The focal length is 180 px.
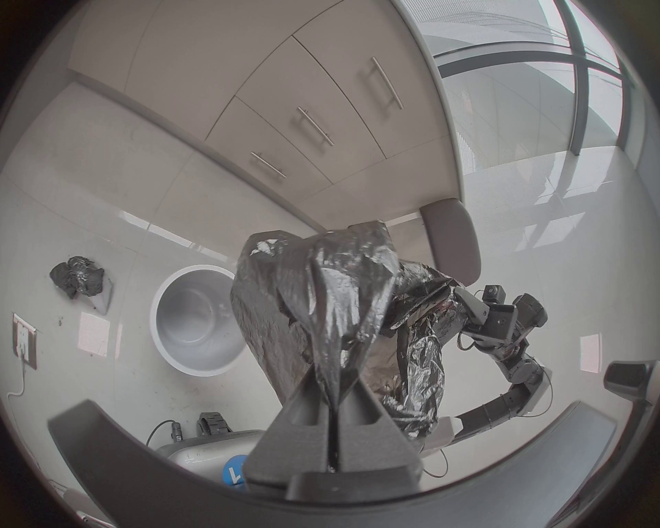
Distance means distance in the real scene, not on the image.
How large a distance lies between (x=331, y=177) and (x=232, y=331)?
604 mm

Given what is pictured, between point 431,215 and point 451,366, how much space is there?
0.847m

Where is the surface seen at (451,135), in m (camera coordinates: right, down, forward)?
(0.361, -0.384, 0.394)

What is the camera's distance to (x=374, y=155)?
0.517 meters

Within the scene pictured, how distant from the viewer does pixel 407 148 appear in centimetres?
47.2

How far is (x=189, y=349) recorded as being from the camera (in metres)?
0.375

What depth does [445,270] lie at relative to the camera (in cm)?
67.3

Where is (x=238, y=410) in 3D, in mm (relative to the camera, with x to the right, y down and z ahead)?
(-335, 532, 488)

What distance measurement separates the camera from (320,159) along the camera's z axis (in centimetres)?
55.1

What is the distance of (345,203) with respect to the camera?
75.6cm

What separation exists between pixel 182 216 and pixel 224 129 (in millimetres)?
317

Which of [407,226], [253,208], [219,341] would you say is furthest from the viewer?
[407,226]

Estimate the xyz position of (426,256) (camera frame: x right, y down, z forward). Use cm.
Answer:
(65.3, -5.4, 111.6)

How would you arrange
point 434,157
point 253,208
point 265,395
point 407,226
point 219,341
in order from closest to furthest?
point 219,341, point 434,157, point 265,395, point 253,208, point 407,226

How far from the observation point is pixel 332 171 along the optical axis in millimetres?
594

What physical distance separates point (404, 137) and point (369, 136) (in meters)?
0.107

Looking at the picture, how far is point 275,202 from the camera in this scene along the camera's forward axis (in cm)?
83.7

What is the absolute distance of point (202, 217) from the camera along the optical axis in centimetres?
54.2

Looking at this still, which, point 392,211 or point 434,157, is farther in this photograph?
point 392,211

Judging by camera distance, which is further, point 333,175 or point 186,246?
point 333,175

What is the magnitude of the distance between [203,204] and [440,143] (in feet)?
2.711

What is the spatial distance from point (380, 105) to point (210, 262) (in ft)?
2.331

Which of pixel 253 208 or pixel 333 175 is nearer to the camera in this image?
pixel 333 175
